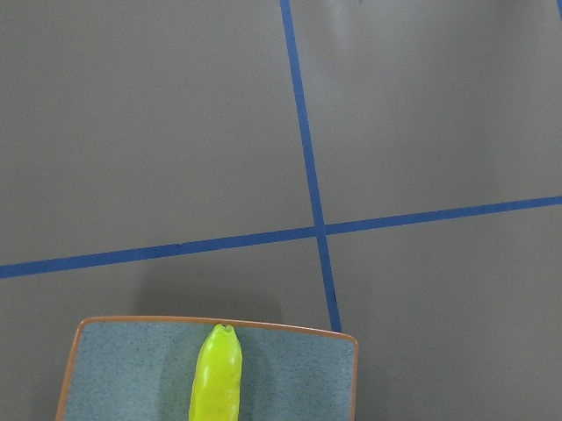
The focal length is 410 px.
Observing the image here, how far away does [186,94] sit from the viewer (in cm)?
38.3

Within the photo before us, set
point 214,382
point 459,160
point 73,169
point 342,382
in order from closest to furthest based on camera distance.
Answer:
point 214,382
point 342,382
point 73,169
point 459,160

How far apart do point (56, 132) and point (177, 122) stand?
102mm

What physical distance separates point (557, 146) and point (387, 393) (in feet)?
1.22

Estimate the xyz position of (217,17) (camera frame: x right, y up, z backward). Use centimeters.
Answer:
(-6.3, 19.2, -40.3)

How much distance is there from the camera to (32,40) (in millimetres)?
352

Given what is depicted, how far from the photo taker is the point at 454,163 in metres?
0.46

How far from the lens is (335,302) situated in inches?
15.56

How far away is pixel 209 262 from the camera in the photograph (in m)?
0.37

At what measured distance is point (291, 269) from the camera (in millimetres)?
388

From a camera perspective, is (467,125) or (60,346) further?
(467,125)

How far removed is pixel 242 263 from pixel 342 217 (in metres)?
0.11

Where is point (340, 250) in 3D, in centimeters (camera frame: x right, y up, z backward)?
(5.9, -3.8, -40.4)

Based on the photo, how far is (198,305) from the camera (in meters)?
0.36

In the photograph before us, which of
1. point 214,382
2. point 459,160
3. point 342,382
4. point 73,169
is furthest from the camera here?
point 459,160

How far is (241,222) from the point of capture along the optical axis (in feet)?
1.25

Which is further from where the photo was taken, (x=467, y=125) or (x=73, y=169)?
(x=467, y=125)

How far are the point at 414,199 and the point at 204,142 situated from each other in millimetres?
228

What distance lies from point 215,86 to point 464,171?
0.949ft

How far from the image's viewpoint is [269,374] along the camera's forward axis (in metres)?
0.32

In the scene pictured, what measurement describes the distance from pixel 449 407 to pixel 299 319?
18.5 centimetres

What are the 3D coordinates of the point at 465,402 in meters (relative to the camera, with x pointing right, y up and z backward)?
(0.191, -0.196, -0.419)
